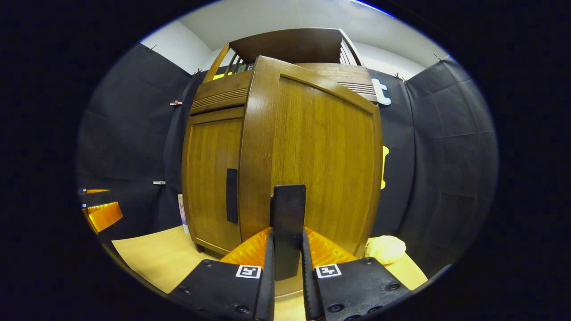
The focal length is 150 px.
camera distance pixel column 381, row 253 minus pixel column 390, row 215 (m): -0.420
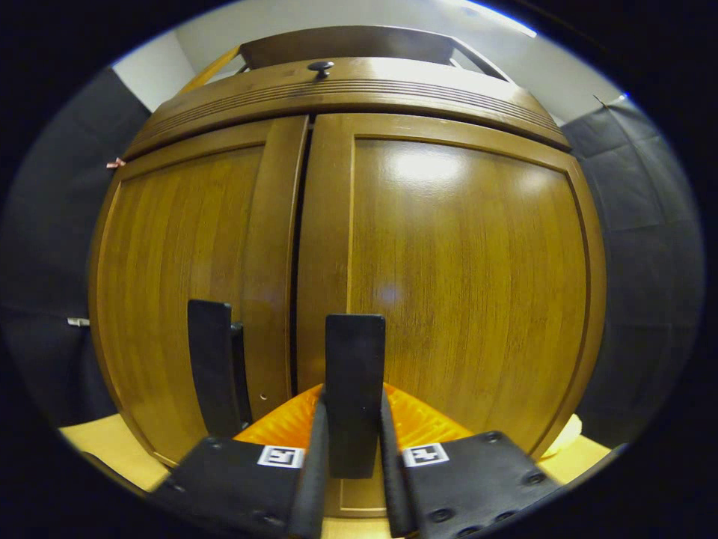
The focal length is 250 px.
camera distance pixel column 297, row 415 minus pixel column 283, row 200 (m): -0.065
